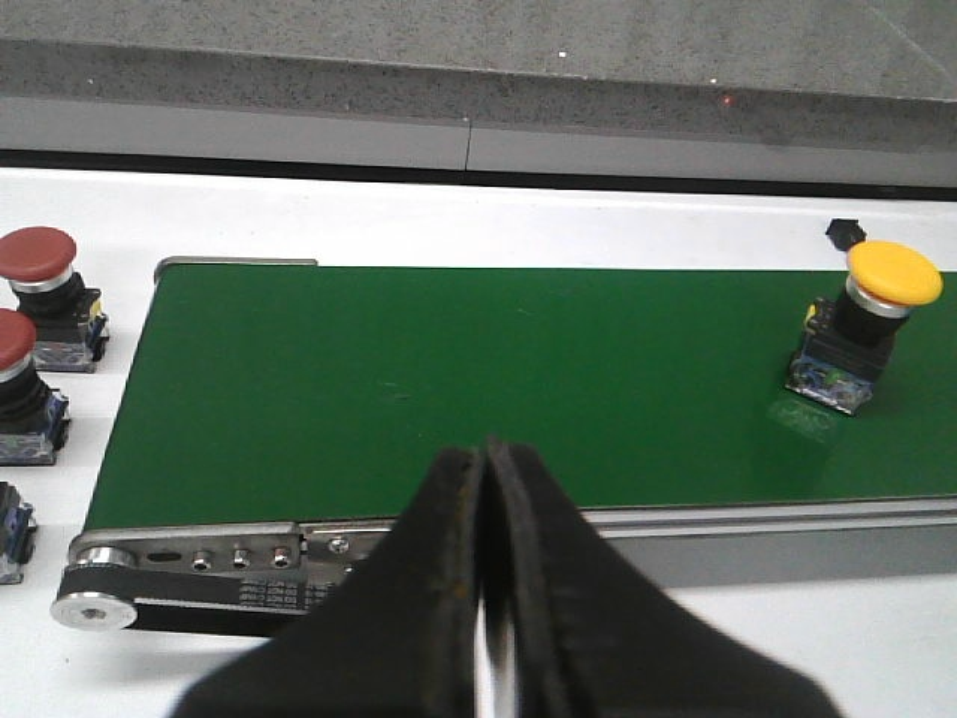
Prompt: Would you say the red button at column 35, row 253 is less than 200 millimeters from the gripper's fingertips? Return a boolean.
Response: false

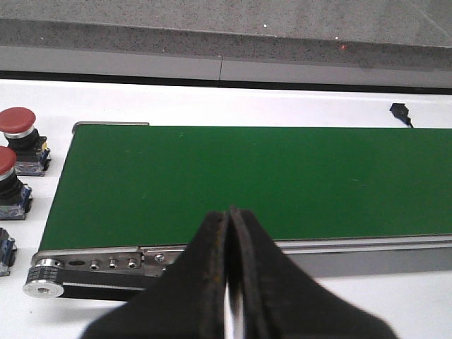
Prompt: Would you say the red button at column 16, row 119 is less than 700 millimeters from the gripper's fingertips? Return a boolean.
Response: true

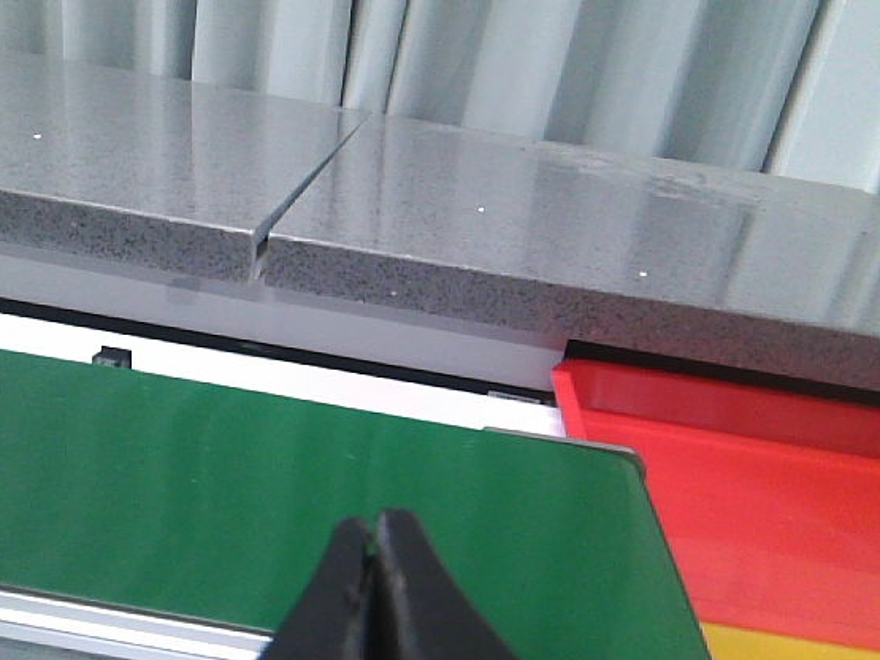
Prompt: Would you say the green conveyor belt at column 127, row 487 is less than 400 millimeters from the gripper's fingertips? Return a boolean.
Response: true

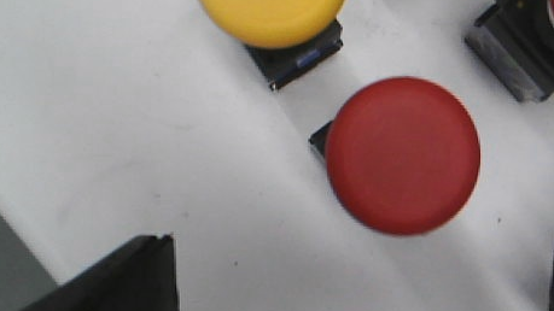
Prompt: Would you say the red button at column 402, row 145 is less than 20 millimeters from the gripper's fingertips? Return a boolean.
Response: false

